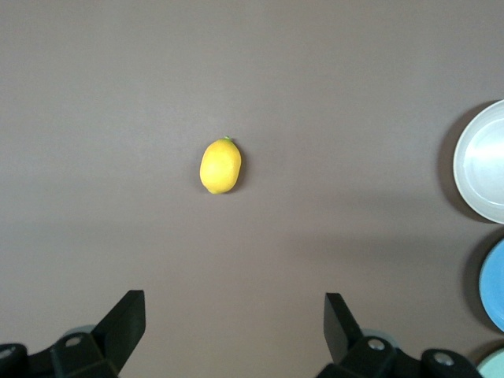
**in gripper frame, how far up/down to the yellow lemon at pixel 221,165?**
7.6 centimetres up

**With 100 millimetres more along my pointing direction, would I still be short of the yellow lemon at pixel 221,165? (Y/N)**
Y

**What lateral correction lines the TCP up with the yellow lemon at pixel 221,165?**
4.0 centimetres left

